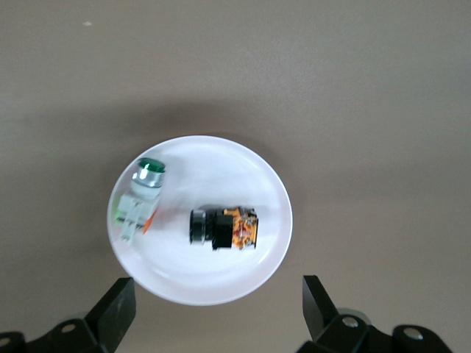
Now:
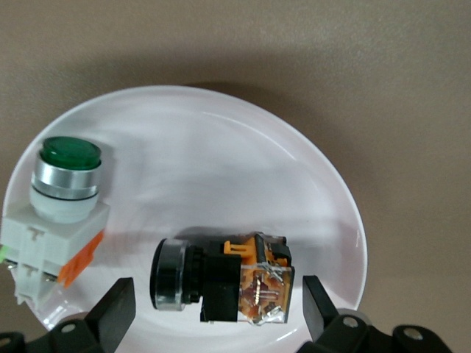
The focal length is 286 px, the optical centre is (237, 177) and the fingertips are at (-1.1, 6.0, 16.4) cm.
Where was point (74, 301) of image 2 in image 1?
[138, 250]
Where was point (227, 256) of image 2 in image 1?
[225, 216]
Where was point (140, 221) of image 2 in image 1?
[178, 202]
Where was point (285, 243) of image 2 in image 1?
[254, 210]
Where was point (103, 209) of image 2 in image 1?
[161, 195]
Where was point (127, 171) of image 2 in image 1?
[173, 175]
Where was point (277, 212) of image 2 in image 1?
[249, 194]
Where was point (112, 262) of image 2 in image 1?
[159, 227]
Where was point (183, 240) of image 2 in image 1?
[203, 210]
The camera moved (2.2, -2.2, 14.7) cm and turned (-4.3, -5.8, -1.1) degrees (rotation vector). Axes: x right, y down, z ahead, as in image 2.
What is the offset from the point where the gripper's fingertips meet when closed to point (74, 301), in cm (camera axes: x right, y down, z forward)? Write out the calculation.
In image 1: (138, 250)
Lens distortion: small
Without the rotation = (138, 250) rotated by (4.3, 5.8, 1.1) degrees = (170, 224)
Disparity in x = 170 - 74 = 96 px
Pixels from centre = 170 - 237 = -67 px
Depth = (focal length · move right - pixels from centre · move ahead) / disparity = (286 · 2.2 - (-67) · 14.7) / 96 = (629.2 - (-984.9)) / 96 = 1614.1 / 96 = 16.8 cm
Right of the camera ≈ -9.7 cm
Down from the camera ≈ 7.4 cm
From the fingertips = (right, down, depth) - fingertips = (-9.7, 7.4, 16.8) - (-1.1, 6.0, 16.4) = (-8.6, 1.4, 0.4) cm
Would closing now pinch that exact spot? no
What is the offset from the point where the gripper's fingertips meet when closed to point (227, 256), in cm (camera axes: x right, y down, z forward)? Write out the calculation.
In image 1: (225, 216)
Lens distortion: small
Without the rotation = (225, 216) rotated by (4.3, 5.8, 1.1) degrees = (253, 194)
Disparity in y = 194 - 256 = -62 px
Pixels from centre = 194 - 177 = 17 px
Depth = (focal length · move down - pixels from centre · move ahead) / disparity = (286 · (-2.2) - 17 · 14.7) / (-62) = (-629.2 - 249.9) / (-62) = -879.1 / (-62) = 14.2 cm
Right of the camera = (x - centre x) · depth / focal length = (227 - 237) · 14.2 / 286 = -0.5 cm
Down from the camera = (y - centre y) · depth / focal length = (256 - 177) · 14.2 / 286 = 3.9 cm
From the fingertips = (right, down, depth) - fingertips = (-0.5, 3.9, 14.2) - (-1.1, 6.0, 16.4) = (0.6, -2.1, -2.2) cm
Would closing now pinch that exact spot? no
